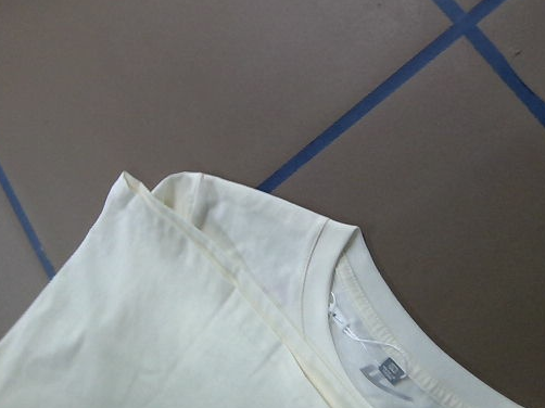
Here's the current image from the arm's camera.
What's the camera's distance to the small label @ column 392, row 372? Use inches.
Approximately 13.0in.
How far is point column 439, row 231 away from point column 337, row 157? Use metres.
About 0.087m apart.
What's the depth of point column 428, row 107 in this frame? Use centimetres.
Depth: 33.0cm.
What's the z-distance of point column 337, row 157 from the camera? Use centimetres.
35.5cm from the camera.
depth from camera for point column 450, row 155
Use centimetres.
Maybe 32.3cm.
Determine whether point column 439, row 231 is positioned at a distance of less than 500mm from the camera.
Yes.
